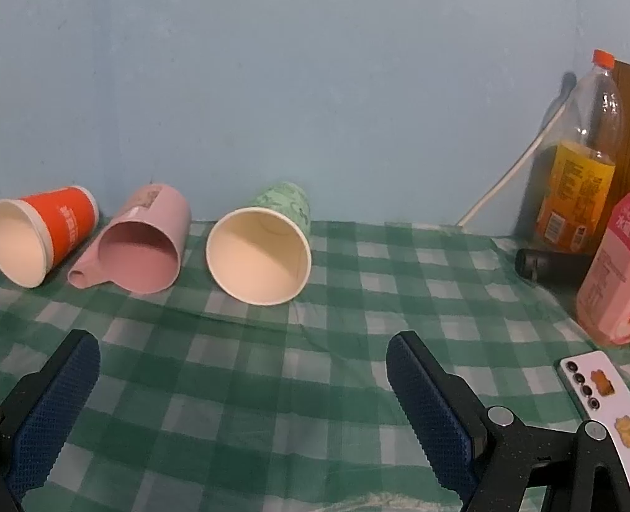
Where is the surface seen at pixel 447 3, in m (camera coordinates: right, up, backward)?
(0.154, 0.260, -0.327)

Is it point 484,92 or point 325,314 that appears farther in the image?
point 484,92

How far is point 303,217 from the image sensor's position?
0.338 m

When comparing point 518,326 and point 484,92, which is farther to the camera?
point 484,92

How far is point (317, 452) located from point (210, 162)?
0.313 m

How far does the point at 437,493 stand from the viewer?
194 millimetres

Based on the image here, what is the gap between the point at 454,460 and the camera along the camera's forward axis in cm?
7.2

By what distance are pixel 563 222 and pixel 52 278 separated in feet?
1.861

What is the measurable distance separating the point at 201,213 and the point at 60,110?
21.0 centimetres

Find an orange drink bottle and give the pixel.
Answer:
(580,159)

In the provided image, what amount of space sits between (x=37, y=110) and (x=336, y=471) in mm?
464

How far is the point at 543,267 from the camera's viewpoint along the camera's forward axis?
1.256 feet

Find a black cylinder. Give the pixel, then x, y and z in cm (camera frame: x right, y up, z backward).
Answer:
(552, 265), at (27.7, -1.5, -38.3)

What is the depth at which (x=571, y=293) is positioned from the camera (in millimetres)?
378

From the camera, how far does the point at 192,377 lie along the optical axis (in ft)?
0.818

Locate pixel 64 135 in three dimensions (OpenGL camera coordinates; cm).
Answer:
(-28.5, 13.9, -35.8)

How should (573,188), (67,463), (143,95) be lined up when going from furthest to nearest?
(573,188), (143,95), (67,463)

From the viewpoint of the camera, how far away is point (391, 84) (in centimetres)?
37.3

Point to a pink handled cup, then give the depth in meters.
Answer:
(139, 249), 0.332 meters

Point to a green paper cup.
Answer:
[263,249]

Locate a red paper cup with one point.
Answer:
(36, 240)

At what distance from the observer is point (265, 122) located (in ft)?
1.257

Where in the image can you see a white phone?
(614, 408)
